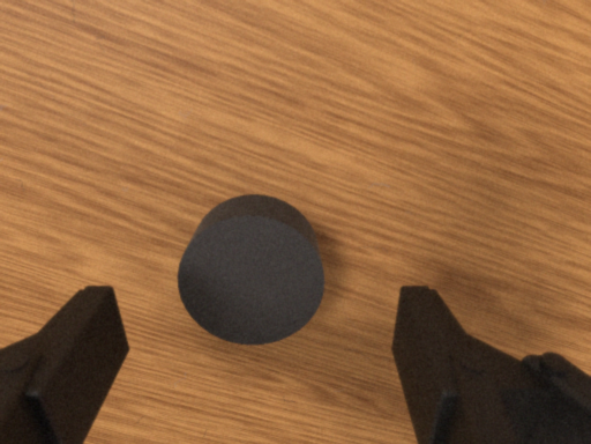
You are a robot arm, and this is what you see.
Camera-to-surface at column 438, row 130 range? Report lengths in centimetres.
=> I'd say 13.7 cm.
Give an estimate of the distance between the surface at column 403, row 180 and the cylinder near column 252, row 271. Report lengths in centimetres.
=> About 6.3 cm apart.
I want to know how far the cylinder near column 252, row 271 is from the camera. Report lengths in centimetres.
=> About 12.9 cm.
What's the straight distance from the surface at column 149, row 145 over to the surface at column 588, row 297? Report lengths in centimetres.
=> Just about 18.1 cm.
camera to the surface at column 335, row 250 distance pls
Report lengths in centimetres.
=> Estimated at 15.2 cm.
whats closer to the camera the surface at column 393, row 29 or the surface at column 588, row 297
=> Pretty sure it's the surface at column 393, row 29.
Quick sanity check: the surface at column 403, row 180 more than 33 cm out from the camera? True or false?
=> False
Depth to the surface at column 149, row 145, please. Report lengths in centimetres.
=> About 13.6 cm from the camera.
